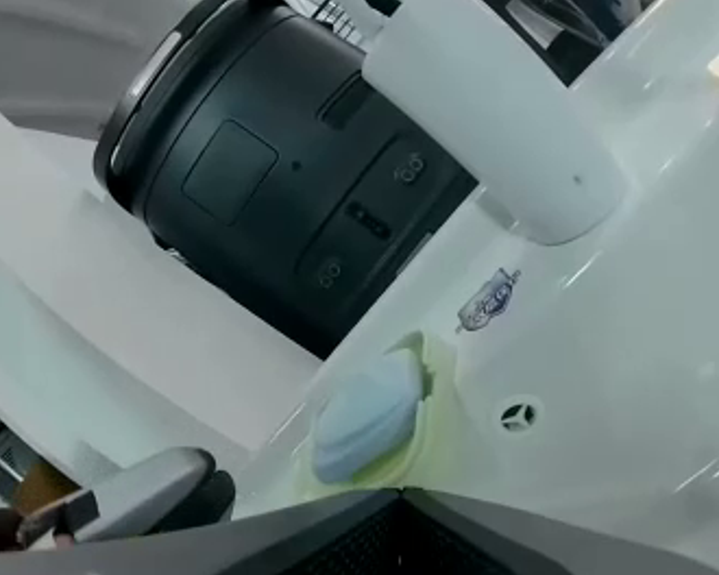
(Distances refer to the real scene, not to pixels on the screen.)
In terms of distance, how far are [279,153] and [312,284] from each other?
0.772ft

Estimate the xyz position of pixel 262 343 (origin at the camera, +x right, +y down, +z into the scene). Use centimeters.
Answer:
(-15.8, 8.7, 52.5)

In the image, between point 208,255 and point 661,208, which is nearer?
point 661,208

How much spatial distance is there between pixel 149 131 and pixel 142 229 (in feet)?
0.601

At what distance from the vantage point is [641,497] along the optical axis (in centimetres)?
11.1

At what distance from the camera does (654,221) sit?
0.328 feet

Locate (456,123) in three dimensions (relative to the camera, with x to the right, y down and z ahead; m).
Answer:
(0.036, -0.065, 0.120)

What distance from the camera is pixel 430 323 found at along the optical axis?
0.196 meters

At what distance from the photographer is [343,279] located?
596 millimetres

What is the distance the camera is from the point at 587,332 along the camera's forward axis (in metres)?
0.117

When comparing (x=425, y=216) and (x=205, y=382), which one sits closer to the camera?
(x=205, y=382)

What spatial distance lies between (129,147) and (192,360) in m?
0.424

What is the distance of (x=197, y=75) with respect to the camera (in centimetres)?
54.2

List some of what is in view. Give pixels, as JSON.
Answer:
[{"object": "dish", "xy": [417, 356]}]

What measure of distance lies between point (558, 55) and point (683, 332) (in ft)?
3.197

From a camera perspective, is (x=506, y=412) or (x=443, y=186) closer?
(x=506, y=412)

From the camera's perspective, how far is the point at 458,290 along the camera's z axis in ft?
0.629

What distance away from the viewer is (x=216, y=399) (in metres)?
0.384
